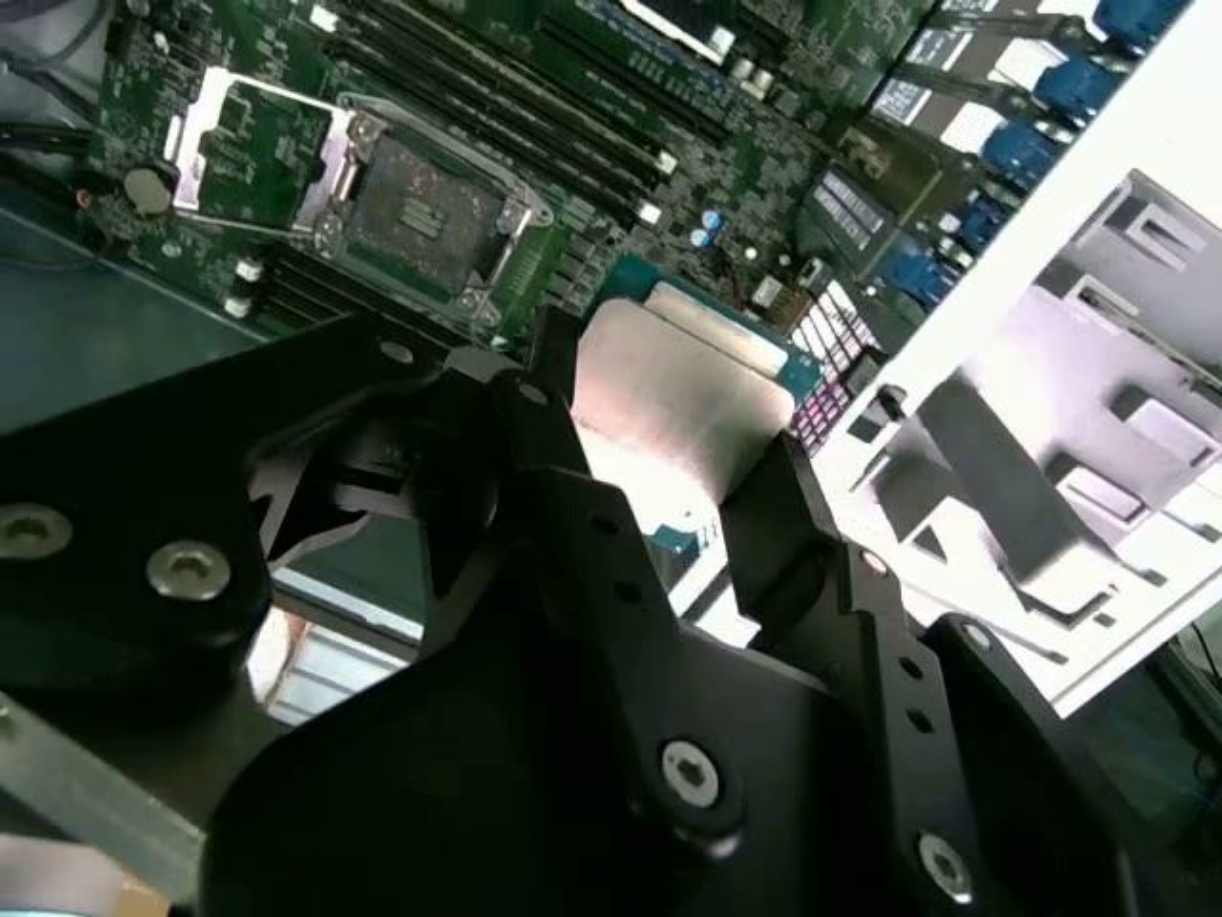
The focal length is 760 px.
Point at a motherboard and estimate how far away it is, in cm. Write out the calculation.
Pixel: (455, 163)
Edges: (90, 174), (818, 174)
Size in pixels = 818 - 90 = 728 px
Physical size: about 32.7 cm
Depth = focal length * physical size / size in pixels = 760 * 32.7 / 728 = 34.1 cm
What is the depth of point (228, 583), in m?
0.065
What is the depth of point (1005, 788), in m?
0.095
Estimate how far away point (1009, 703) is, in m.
0.101
